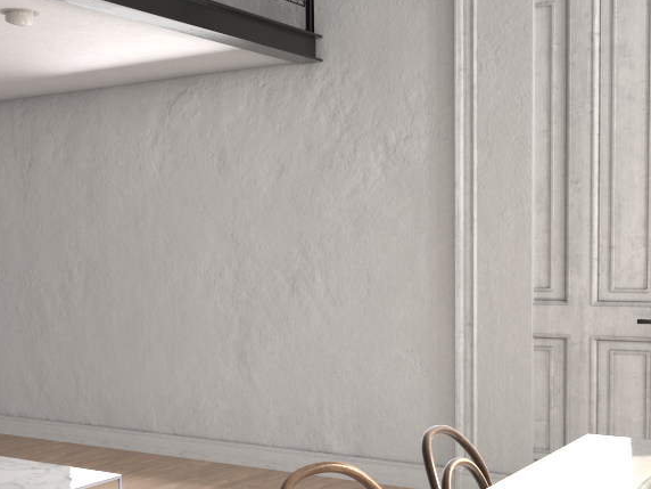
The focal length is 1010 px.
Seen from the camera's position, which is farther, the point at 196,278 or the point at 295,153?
the point at 196,278

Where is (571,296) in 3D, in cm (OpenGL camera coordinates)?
(127, -27, -524)

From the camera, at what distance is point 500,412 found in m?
5.42

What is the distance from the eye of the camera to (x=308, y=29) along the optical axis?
5.90 m

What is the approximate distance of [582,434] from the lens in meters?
5.21

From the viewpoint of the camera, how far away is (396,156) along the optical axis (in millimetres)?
5743

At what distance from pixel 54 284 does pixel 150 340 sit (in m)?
0.97

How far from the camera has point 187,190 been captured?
652cm

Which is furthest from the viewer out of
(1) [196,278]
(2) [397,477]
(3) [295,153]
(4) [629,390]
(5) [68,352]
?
(5) [68,352]

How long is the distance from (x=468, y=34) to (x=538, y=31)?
375 millimetres

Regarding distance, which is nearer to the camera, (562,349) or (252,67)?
(562,349)

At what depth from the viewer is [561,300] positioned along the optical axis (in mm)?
5293

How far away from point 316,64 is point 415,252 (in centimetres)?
127

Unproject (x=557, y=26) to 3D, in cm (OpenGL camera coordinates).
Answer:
(118, 111, -531)

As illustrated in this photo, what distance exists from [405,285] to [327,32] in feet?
5.08

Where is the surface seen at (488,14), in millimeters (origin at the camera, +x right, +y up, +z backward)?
(858, 1207, -5459)

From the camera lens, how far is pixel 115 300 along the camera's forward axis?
686cm

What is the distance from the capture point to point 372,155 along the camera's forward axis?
582cm

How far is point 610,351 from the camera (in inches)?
203

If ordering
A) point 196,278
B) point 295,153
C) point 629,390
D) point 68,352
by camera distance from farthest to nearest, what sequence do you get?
1. point 68,352
2. point 196,278
3. point 295,153
4. point 629,390

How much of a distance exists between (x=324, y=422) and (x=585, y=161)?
213 cm

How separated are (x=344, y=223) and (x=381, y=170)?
0.39m

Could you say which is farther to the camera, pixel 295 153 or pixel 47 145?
pixel 47 145
